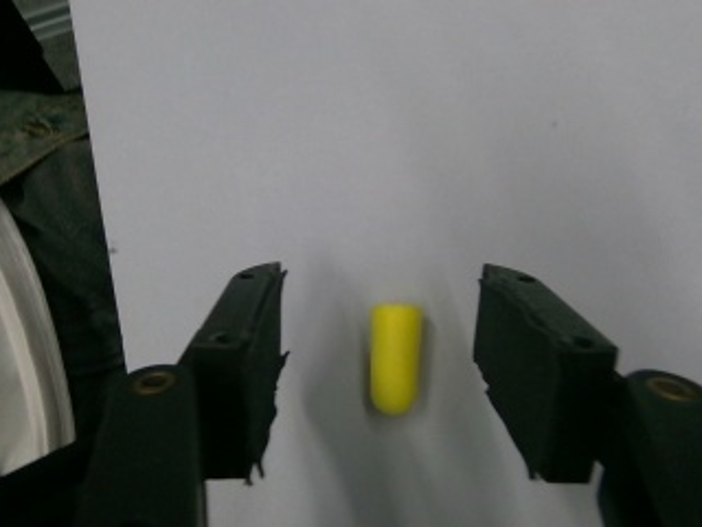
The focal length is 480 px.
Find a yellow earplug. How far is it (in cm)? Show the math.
Position in the image: (395, 317)
Edges: (397, 306), (397, 413)
Size in the image = 413 − 306 = 107 px
Actual size ≈ 2.5 cm
Distance from the camera = focal length × actual size ÷ size in the image = 480 × 2.5 ÷ 107 = 11.2 cm
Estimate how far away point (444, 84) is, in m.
0.14
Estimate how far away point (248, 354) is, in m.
0.07
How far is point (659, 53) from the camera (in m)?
0.13
